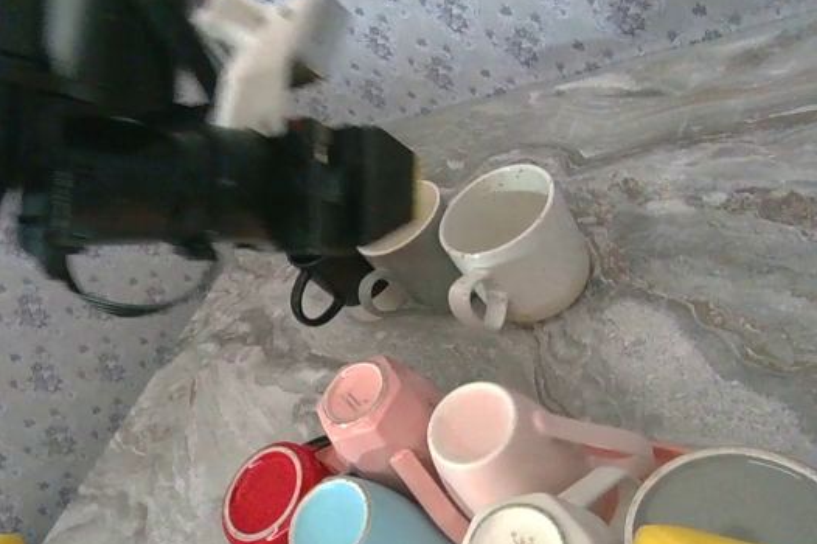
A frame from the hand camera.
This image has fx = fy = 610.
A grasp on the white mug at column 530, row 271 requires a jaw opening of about 3.7 inches.
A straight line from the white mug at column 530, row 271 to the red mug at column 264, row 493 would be 9.5 inches long.
